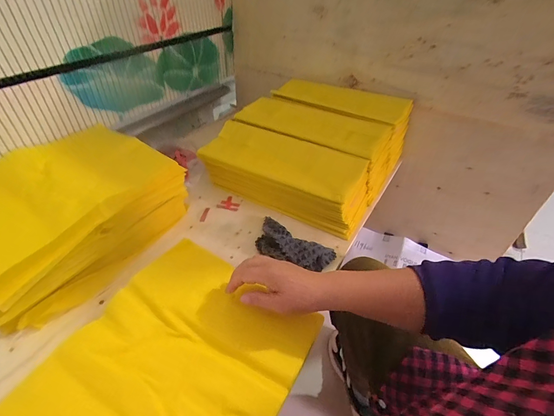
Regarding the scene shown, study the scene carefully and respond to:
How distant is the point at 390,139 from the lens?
72.7 centimetres

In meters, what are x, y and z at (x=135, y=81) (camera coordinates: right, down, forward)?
(-0.369, -0.329, 0.766)

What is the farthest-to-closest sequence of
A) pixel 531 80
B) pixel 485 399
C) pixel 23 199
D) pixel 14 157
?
pixel 531 80 > pixel 14 157 > pixel 23 199 > pixel 485 399

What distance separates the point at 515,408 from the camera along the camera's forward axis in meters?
0.201

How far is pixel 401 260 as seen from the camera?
915 mm

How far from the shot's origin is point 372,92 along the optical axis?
32.36 inches

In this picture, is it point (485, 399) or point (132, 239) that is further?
point (132, 239)

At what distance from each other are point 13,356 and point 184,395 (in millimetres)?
309

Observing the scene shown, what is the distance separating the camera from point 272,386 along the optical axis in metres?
0.348

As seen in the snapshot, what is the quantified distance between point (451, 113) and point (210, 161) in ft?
2.059

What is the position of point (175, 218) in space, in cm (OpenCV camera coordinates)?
(-22.4, 2.2, 65.0)

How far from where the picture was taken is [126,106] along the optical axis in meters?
0.764

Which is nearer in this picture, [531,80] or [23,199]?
[23,199]

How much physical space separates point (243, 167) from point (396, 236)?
64.1 centimetres

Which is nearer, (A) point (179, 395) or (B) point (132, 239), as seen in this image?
(A) point (179, 395)

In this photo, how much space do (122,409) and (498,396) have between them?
365mm

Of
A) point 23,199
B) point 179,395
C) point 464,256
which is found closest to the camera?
point 179,395

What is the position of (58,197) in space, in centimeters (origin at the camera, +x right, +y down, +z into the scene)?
(-38.6, -1.8, 51.7)

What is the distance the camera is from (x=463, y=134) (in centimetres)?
77.4

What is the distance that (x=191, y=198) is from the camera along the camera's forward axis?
27.47 inches

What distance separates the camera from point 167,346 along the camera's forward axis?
379mm

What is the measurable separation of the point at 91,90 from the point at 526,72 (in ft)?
3.275

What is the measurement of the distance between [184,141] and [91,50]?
31.0 cm
